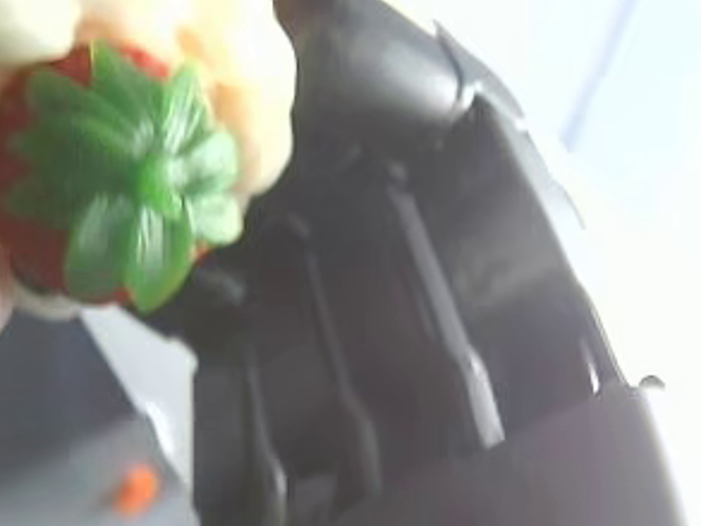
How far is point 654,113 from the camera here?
37.7 cm

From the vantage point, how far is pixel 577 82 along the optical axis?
15.24 inches

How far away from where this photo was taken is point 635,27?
1.192 ft

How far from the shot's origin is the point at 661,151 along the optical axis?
384mm
